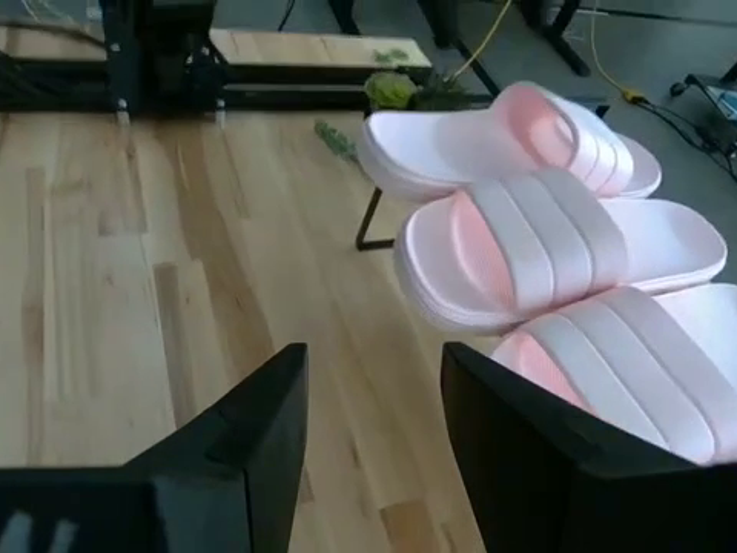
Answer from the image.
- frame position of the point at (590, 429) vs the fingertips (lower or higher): Lower
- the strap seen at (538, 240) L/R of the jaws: Right
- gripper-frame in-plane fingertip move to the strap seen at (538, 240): 104 mm to the right, 24 mm down
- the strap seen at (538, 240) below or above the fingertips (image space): Above
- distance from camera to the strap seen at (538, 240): 281 mm
